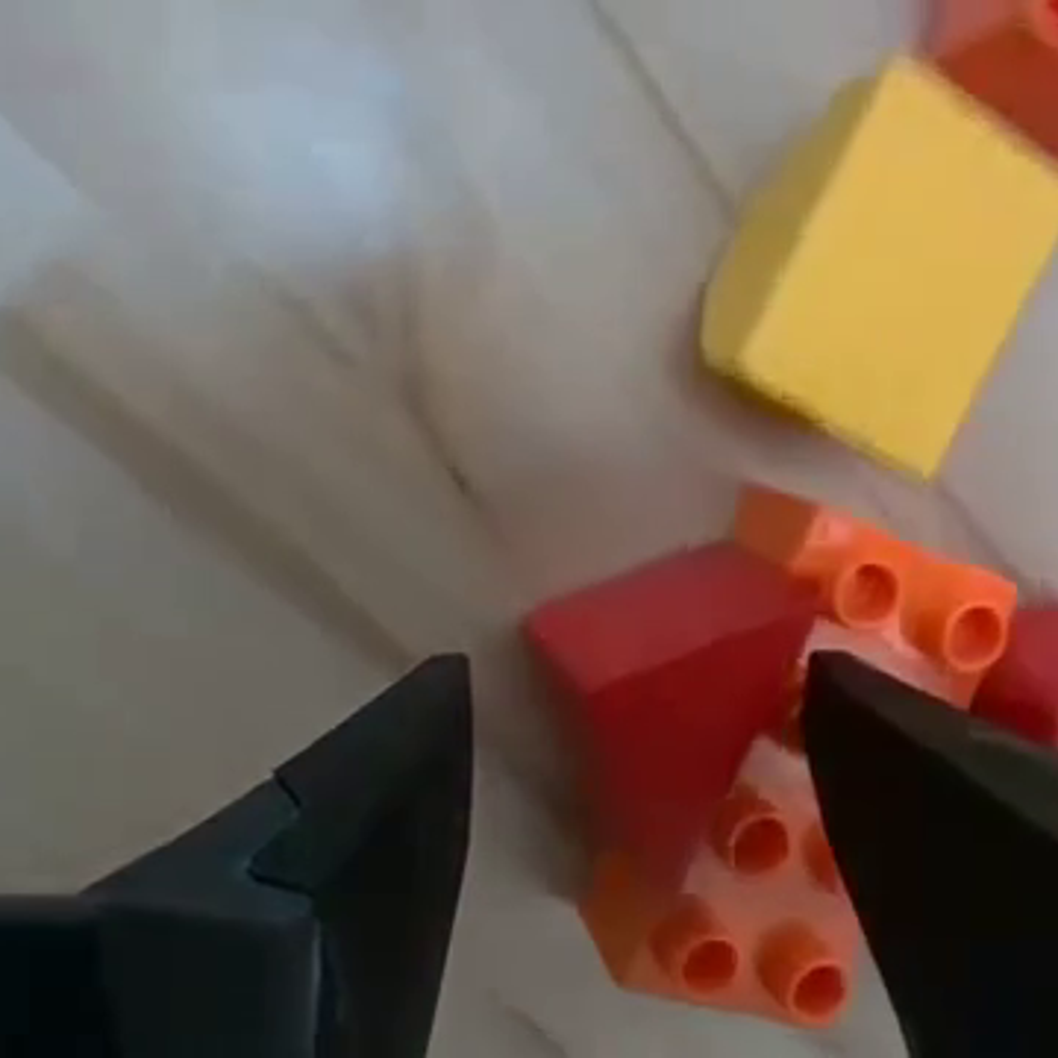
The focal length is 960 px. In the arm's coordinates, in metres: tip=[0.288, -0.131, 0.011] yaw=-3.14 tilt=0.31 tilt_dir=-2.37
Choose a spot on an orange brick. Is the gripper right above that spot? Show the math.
Orange brick: at (783, 868)
Going straight down, the gripper lands at: (660, 696)
Offset right in the image ≈ 0.014 m
Offset up in the image ≈ -0.020 m
Image right, in the arm's axes = (cos(yaw), sin(yaw)) = (cos(-3.14), sin(-3.14)) = (-1.000, -0.002)
Image up, in the arm's axes = (-sin(yaw), cos(yaw)) = (0.002, -1.000)
Move = offset right × image right + offset up × image up = 0.014 × (-1.000, -0.002) + (-0.020) × (0.002, -1.000) = (-0.014, 0.020) m
New position = tip + move = (0.288, -0.131) + (-0.014, 0.020) = (0.274, -0.111) m
Distance to move = √((-0.014)² + 0.020²) = 0.024 m
Lined up (within 0.02 m)? 0.024 ≥ 0.02, so no
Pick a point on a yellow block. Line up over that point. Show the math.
Yellow block: at (889, 265)
Going straight down, the gripper lands at: (660, 696)
Offset right in the image ≈ 0.025 m
Offset up in the image ≈ 0.049 m
Image right, in the arm's axes = (cos(yaw), sin(yaw)) = (cos(-3.14), sin(-3.14)) = (-1.000, -0.002)
Image up, in the arm's axes = (-sin(yaw), cos(yaw)) = (0.002, -1.000)
Move = offset right × image right + offset up × image up = 0.025 × (-1.000, -0.002) + 0.049 × (0.002, -1.000) = (-0.025, -0.049) m
New position = tip + move = (0.288, -0.131) + (-0.025, -0.049) = (0.263, -0.180) m
Distance to move = √((-0.025)² + (-0.049)²) = 0.055 m
Lined up already (within 0.02 m)? 0.055 ≥ 0.02, so no
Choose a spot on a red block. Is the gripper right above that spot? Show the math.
Red block: at (671, 692)
Going straight down, the gripper lands at: (660, 696)
Offset right in the image ≈ 0.000 m
Offset up in the image ≈ 0.003 m
Image right, in the arm's axes = (cos(yaw), sin(yaw)) = (cos(-3.14), sin(-3.14)) = (-1.000, -0.002)
Image up, in the arm's axes = (-sin(yaw), cos(yaw)) = (0.002, -1.000)
Move = offset right × image right + offset up × image up = 0.000 × (-1.000, -0.002) + 0.003 × (0.002, -1.000) = (0.000, -0.003) m
New position = tip + move = (0.288, -0.131) + (0.000, -0.003) = (0.288, -0.134) m
Distance to move = √(0.000² + (-0.003)²) = 0.003 m
Lined up (within 0.02 m)? 0.003 < 0.02, so yes
